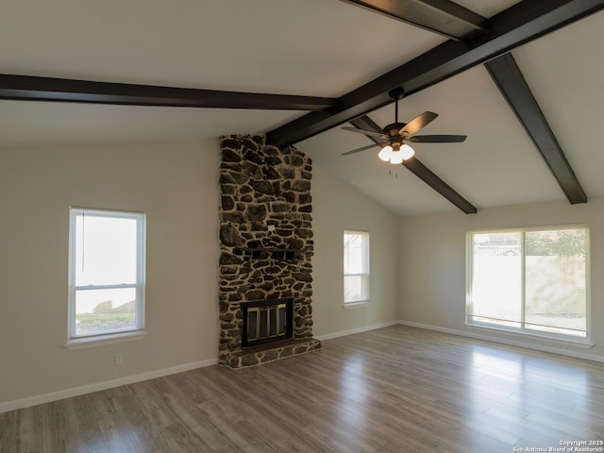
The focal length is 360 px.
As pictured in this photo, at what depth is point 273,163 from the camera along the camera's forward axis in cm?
595

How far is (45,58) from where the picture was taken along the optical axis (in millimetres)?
2322

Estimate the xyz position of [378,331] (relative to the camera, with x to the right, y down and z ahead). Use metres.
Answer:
(1.59, 2.17, 7.37)

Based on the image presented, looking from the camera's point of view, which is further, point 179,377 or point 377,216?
point 377,216

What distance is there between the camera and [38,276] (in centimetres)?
389

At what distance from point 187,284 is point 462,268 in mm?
5252

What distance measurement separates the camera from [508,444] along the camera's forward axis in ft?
10.1

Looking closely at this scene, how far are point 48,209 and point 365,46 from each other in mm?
3739

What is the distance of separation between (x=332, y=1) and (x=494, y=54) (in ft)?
5.35

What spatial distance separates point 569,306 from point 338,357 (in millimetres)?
3817

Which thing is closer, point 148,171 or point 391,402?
point 391,402

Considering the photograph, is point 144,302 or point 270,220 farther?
point 270,220

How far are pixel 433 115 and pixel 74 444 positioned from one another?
13.9ft

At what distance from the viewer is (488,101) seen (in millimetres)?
3992

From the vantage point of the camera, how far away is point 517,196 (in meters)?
6.04

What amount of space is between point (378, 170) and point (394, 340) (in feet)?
10.4

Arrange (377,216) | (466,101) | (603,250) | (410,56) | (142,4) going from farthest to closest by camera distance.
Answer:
(377,216), (603,250), (466,101), (410,56), (142,4)

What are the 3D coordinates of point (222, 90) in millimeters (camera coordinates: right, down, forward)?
(-791, -1353, 3545)

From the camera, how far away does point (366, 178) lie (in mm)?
6789

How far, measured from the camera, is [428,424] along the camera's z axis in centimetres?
343

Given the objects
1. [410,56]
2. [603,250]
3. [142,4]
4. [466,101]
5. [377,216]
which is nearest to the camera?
[142,4]

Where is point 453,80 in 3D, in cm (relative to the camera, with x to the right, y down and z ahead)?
(161, -155, 381)

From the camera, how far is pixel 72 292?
4.18 metres
